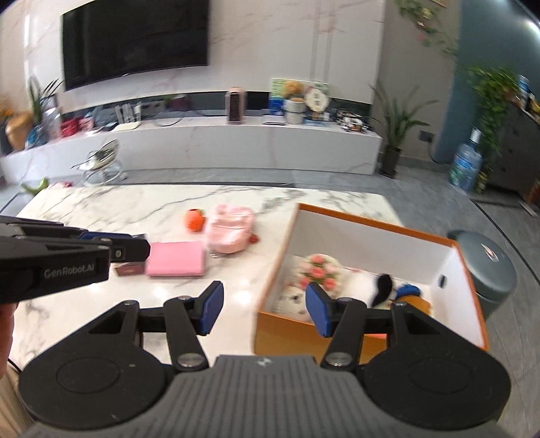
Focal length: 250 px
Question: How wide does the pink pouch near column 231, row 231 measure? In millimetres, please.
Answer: The pink pouch near column 231, row 231: about 89mm.

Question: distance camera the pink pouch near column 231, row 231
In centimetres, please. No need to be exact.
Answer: The depth is 46cm.

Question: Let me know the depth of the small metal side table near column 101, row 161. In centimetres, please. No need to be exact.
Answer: About 131cm.

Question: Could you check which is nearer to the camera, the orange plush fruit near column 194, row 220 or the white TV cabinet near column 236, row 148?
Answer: It looks like the orange plush fruit is nearer.

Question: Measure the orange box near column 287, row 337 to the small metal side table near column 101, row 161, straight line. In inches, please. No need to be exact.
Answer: About 63in apart.

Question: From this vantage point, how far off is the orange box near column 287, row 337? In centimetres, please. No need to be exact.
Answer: 25cm from the camera.

